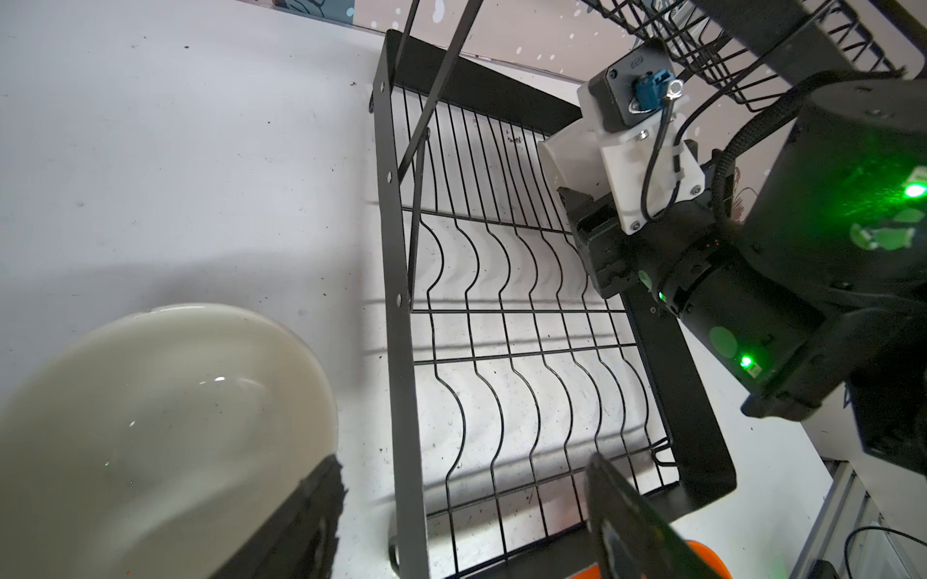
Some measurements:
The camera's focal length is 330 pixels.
- how far in front of the tool tip is the dish rack at (539, 375), along the approach
A rough figure will do.
- 167 millimetres.
- What's the left-right separation from the fingertips to the glossy cream round bowl at (165, 433)? A rough figure will do.
- 149 millimetres left.
- What lateral correction lines the TCP up with the dish rack at (539, 375)? A rough figure will do.
- 73 millimetres right.
- The glossy cream round bowl at (165, 433): how far in front of the fingers, along the direction the hand points? A rough figure will do.
- 56 millimetres.
